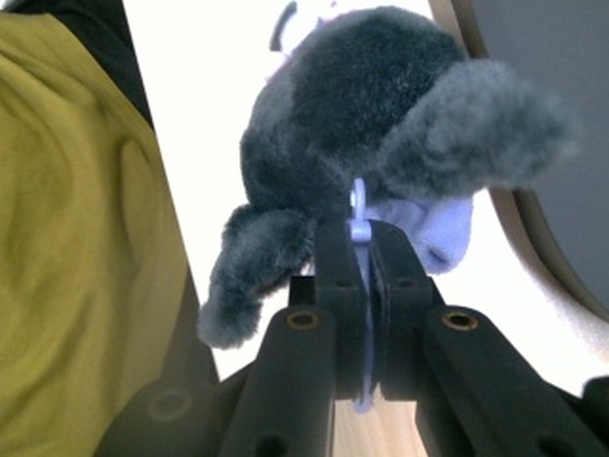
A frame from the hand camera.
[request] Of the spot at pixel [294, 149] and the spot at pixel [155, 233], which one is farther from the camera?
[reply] spot at pixel [155, 233]
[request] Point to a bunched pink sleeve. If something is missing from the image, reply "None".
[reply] None
